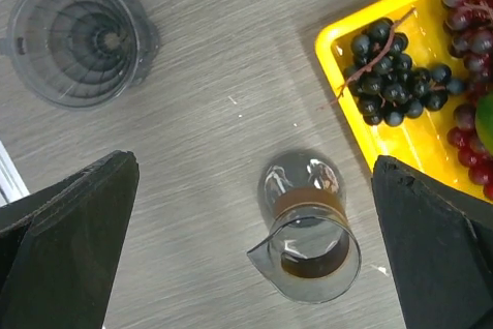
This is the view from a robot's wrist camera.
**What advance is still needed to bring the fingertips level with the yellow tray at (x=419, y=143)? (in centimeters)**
15 cm.

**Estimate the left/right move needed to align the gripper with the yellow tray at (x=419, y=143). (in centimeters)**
16 cm to the right.

